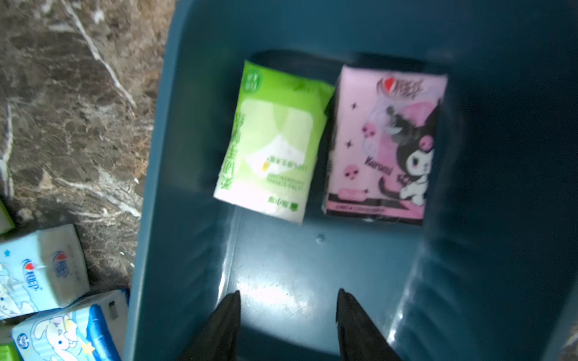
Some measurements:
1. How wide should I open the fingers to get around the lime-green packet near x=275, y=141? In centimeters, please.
4.7cm
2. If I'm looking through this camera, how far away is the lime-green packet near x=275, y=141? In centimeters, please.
10.6cm
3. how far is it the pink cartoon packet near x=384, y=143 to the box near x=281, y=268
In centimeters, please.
10.3cm
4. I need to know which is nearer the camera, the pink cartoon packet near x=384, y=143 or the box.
the pink cartoon packet
